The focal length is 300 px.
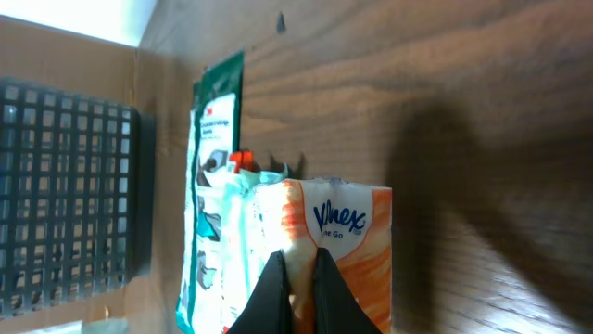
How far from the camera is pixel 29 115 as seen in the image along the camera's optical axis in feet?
1.553

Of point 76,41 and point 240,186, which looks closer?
point 240,186

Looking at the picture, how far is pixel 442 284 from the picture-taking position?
0.113 meters

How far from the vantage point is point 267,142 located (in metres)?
0.227

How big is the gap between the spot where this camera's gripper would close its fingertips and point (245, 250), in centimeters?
10.2

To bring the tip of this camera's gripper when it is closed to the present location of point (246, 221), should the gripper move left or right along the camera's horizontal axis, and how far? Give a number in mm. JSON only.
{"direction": "left", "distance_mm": 29}

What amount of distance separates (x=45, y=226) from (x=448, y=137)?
1.945 feet

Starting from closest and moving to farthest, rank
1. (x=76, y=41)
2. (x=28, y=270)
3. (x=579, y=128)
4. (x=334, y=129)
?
(x=579, y=128), (x=334, y=129), (x=28, y=270), (x=76, y=41)

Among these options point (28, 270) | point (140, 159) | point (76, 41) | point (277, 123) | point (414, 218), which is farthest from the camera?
point (76, 41)

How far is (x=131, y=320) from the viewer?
75.8 centimetres

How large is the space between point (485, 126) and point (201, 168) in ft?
0.806

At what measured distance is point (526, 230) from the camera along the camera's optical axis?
0.092 metres

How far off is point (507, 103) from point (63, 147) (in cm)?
60.1

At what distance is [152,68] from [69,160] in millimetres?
273

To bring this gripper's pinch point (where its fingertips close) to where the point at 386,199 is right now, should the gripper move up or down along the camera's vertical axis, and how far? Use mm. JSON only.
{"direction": "up", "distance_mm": 23}

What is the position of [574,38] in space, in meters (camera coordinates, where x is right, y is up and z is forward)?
(0.080, 0.036, 0.085)

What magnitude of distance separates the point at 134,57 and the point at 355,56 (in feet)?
2.985

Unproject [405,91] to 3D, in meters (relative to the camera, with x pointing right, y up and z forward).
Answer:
(0.049, 0.032, 0.130)

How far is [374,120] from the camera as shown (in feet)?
0.472

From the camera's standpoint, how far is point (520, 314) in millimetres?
93

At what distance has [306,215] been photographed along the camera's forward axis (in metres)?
0.090

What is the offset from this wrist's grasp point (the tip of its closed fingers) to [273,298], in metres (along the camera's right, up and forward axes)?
(-0.004, 0.006, -0.030)

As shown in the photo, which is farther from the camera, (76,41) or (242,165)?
(76,41)

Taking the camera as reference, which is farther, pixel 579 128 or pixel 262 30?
pixel 262 30

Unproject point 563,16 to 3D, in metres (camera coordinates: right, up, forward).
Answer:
(0.079, 0.044, 0.088)

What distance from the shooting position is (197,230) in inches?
11.80
